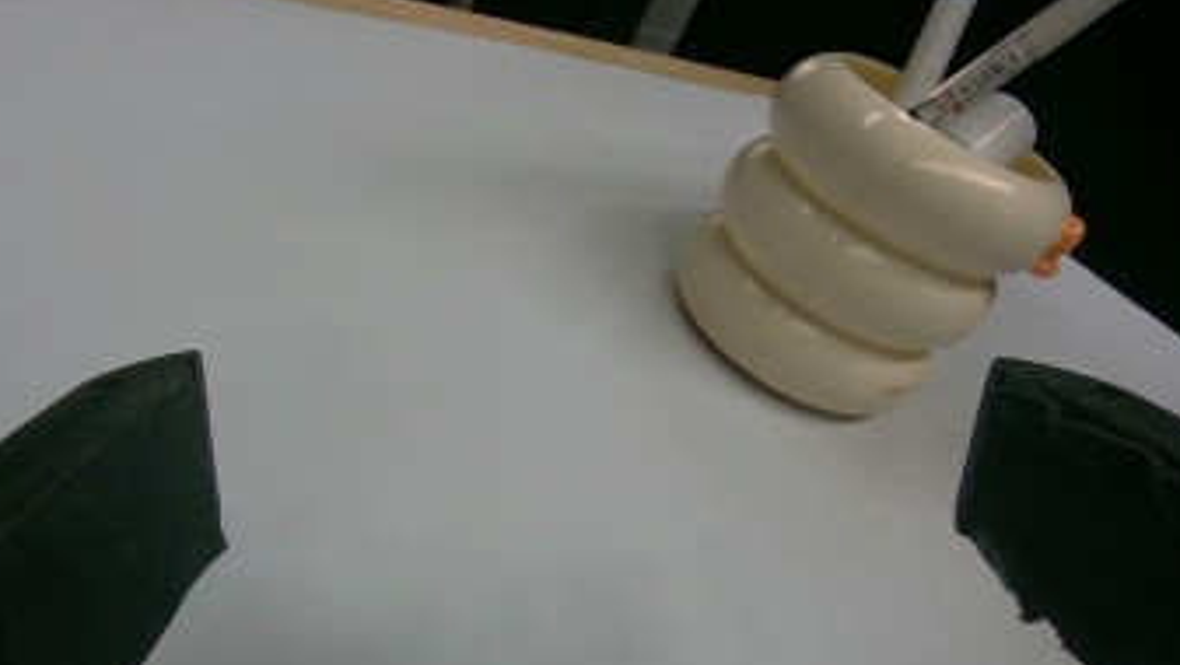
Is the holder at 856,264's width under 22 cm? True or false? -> True.
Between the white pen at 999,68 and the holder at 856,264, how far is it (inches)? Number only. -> 3
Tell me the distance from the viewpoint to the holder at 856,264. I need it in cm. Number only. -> 24
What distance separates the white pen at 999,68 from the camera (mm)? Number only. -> 248
